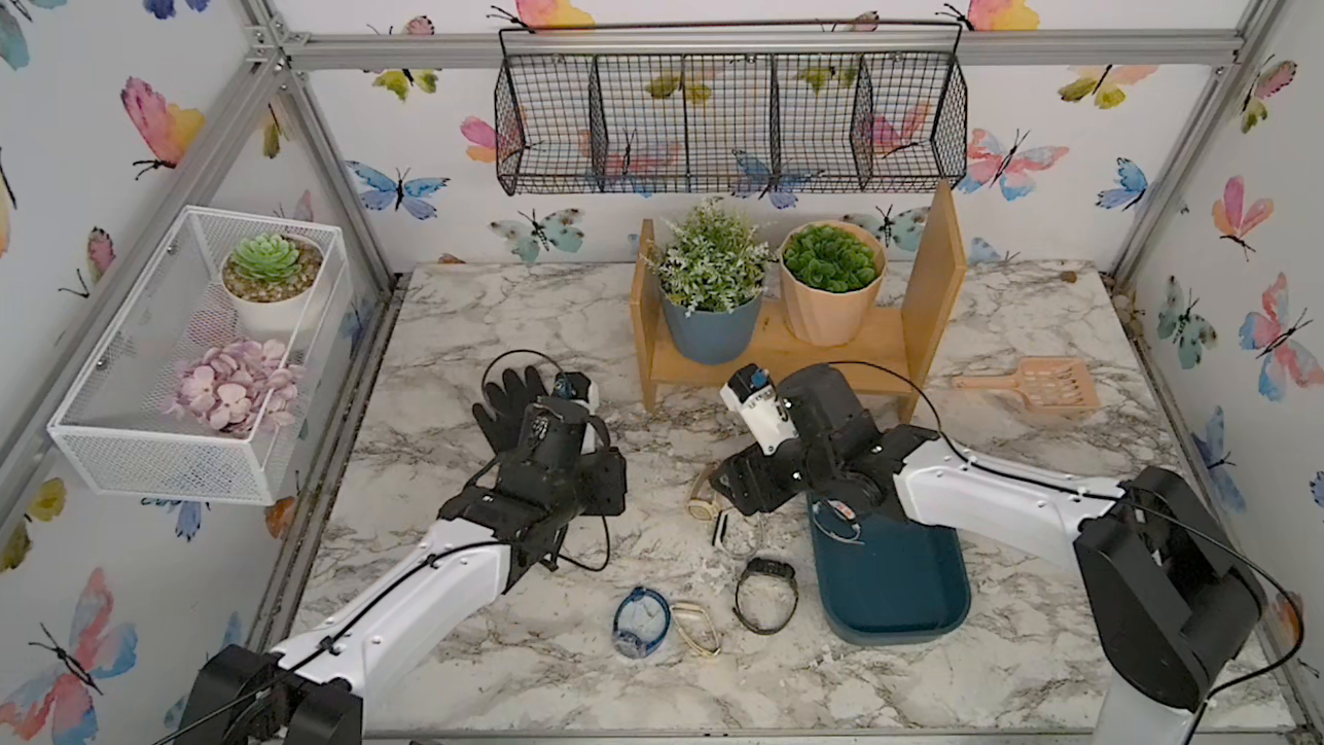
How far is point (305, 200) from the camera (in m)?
1.06
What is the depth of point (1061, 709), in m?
0.83
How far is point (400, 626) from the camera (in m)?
0.49
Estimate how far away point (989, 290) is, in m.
1.22
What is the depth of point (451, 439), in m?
1.04
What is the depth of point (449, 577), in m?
0.55
